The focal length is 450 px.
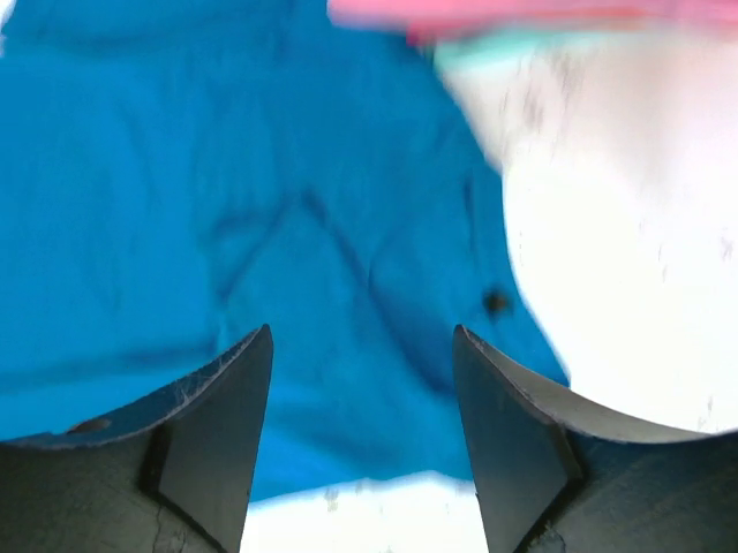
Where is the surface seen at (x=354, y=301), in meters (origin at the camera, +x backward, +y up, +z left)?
(-0.292, -0.015, 0.008)

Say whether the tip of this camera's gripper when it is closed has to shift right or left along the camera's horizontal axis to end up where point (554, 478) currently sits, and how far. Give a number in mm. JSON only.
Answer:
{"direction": "right", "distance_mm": 31}

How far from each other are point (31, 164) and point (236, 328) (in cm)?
16.9

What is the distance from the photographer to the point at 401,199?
281mm

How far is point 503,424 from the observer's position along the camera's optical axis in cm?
9.5

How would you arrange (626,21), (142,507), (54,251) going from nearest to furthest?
(142,507) → (626,21) → (54,251)

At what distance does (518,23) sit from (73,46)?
27.0 centimetres

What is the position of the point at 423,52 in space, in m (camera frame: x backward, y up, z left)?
(-0.268, 0.135, -0.034)

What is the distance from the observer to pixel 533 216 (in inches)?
11.16

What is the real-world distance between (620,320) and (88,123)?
14.34 inches

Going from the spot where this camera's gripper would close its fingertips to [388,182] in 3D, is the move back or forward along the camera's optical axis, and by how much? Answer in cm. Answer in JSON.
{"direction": "forward", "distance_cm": 13.1}

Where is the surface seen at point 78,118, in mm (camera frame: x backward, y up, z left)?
(-282, 101, 182)

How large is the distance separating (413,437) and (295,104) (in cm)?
22.9

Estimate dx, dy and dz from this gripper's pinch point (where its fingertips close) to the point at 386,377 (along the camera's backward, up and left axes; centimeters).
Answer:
(-15.0, -4.5, -1.5)

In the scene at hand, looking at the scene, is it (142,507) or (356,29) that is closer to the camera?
(142,507)

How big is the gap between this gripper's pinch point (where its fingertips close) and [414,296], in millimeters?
145

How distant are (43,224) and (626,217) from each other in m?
0.377

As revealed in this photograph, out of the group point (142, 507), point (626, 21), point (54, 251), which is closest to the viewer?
point (142, 507)

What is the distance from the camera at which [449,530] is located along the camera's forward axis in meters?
0.320

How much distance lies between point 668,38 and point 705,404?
9.25 inches

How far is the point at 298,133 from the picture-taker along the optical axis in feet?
0.912

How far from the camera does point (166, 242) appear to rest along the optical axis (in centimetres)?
29.1

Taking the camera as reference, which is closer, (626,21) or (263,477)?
(626,21)

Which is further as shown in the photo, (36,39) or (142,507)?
(36,39)

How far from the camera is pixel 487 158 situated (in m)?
0.277

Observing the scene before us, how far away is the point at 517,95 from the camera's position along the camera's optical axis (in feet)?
0.894

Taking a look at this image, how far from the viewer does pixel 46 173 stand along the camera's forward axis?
0.945 feet
